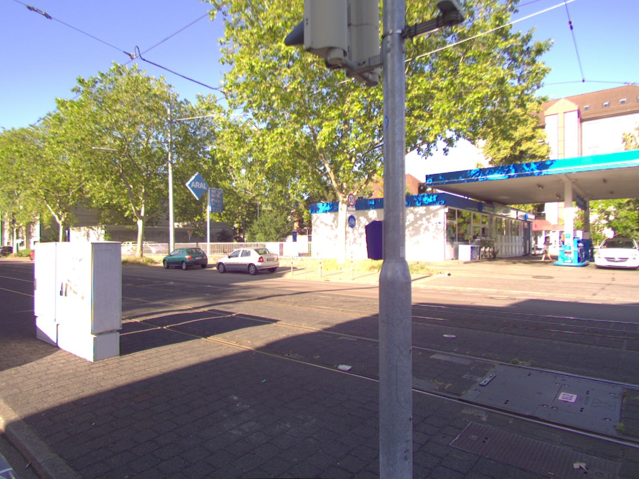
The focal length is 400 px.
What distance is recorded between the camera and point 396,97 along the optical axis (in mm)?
1885

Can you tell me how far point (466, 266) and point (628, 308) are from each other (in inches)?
455

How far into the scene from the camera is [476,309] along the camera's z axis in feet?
27.8

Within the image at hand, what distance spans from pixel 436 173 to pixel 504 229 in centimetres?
1485

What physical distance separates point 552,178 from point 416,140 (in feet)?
77.1

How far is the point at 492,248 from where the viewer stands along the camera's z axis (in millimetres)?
27520

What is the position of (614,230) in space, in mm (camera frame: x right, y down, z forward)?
(29660, -901, 42782)

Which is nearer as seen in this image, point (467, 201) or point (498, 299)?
point (498, 299)

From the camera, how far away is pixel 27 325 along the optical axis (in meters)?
6.56

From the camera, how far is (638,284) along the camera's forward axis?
14013mm

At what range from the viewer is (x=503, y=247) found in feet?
111

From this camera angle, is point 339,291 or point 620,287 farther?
point 620,287

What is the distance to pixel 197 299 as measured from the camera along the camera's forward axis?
976cm

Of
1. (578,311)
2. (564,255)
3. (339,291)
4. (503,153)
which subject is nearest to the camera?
(578,311)

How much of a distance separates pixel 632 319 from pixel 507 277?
9.97 meters

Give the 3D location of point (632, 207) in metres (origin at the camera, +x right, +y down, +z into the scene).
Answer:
(33.45, -3.38, 45.62)

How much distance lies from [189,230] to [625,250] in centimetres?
4551

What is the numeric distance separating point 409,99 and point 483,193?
28.1 metres

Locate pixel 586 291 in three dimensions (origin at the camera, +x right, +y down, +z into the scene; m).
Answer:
(8.17, 1.57, 12.97)

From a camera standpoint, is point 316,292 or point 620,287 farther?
point 620,287

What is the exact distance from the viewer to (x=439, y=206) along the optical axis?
2347cm

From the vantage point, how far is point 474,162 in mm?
62983

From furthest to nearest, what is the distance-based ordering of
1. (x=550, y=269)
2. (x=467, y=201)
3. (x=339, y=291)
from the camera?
(x=467, y=201) → (x=550, y=269) → (x=339, y=291)
